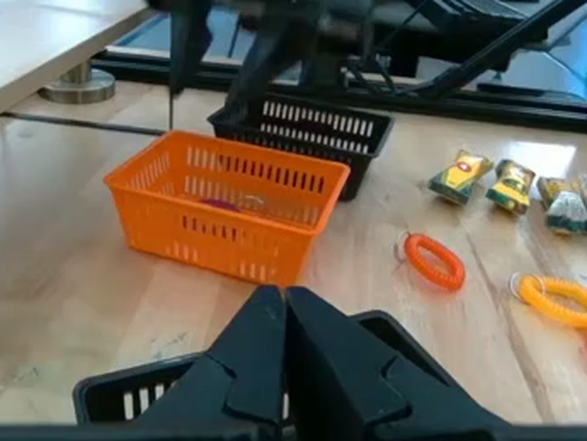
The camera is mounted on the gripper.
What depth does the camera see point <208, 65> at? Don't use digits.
Seven hundred ninety-four millimetres

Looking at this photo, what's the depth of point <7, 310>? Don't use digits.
Three hundred thirty millimetres

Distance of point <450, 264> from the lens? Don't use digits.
Four hundred thirty-one millimetres

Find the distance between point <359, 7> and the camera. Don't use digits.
Three hundred fifty millimetres

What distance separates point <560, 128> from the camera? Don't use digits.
Seven hundred forty-seven millimetres

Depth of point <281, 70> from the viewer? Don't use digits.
Three hundred eighty-eight millimetres

